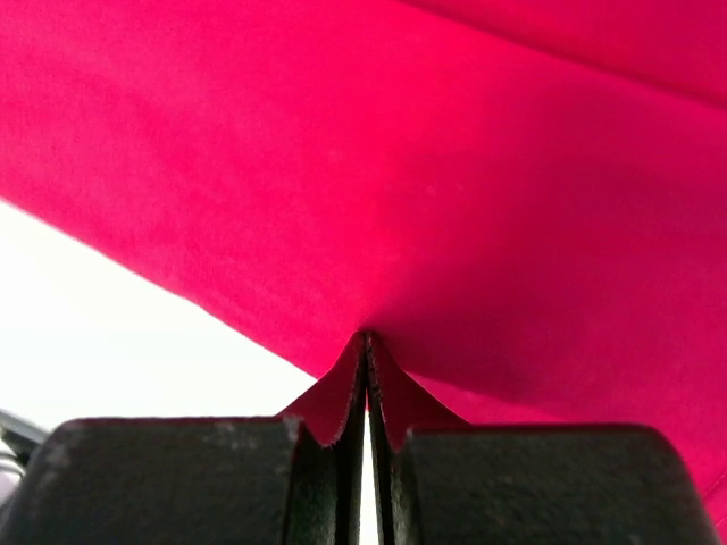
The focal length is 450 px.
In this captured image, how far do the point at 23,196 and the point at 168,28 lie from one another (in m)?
0.106

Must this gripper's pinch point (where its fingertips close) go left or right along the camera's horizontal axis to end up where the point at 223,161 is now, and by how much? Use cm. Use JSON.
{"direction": "left", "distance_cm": 4.5}

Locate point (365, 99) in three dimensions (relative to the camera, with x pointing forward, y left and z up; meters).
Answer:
(0.112, 0.002, 0.045)

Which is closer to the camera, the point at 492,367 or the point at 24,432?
the point at 492,367

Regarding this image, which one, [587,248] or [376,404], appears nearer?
[376,404]

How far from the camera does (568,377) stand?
13.2cm

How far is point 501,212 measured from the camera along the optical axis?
0.114 meters

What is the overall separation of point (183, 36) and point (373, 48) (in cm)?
5.7

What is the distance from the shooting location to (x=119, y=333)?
0.737 feet

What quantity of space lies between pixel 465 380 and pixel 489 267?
0.040 m

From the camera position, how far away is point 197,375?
0.711 feet

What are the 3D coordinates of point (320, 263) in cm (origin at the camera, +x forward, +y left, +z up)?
(14.1, 1.6, 0.5)

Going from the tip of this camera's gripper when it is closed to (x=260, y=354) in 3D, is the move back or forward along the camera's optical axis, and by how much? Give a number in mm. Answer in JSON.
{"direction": "forward", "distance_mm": 33}

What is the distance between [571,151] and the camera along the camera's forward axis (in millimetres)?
101

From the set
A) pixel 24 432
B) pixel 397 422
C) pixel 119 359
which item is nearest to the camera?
pixel 397 422

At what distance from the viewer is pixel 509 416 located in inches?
5.66

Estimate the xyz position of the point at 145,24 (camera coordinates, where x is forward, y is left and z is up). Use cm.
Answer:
(12.5, 6.4, 7.2)

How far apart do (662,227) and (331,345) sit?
103mm

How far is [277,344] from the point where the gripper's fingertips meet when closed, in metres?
0.038

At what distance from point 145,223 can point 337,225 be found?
0.078 m

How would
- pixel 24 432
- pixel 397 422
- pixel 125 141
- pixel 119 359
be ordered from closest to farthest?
pixel 397 422, pixel 125 141, pixel 119 359, pixel 24 432

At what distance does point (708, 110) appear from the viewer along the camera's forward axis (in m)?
0.089

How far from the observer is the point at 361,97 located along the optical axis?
11.2 centimetres

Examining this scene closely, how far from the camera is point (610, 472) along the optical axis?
0.103 feet

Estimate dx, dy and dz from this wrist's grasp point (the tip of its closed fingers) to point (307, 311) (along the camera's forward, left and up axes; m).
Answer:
(0.001, 0.021, 0.007)

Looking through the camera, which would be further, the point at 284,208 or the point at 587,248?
the point at 284,208

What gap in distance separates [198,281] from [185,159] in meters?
0.045
